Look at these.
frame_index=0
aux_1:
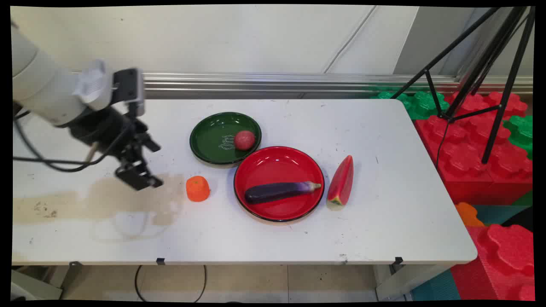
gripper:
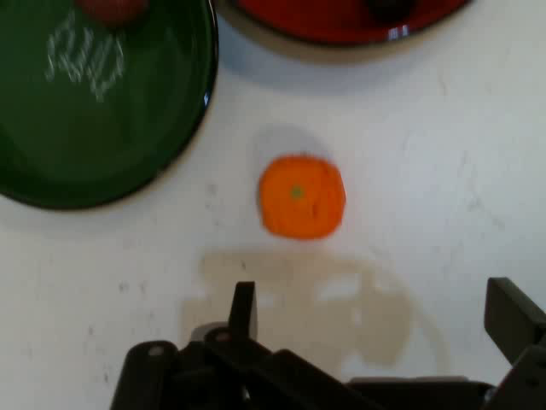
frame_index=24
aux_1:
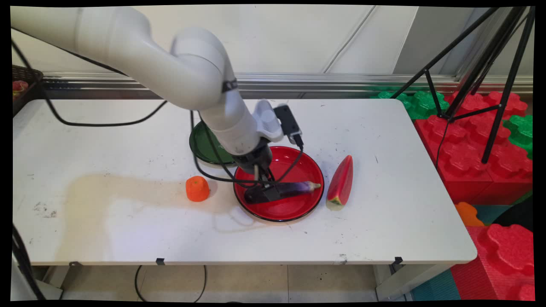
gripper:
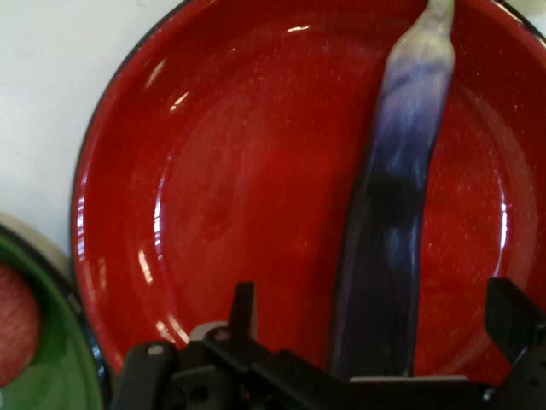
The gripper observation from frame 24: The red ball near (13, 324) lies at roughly 25.6cm from the camera.
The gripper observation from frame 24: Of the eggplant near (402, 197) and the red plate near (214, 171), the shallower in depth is the eggplant.
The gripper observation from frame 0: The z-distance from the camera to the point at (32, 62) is 39.7cm.
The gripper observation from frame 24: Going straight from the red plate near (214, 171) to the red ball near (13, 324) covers 12.4cm.
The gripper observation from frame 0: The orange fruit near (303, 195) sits 34.5cm from the camera.
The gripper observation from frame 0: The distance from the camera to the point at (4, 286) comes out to 40.5cm.
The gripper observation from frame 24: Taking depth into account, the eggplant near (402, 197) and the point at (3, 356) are 20.4cm apart.
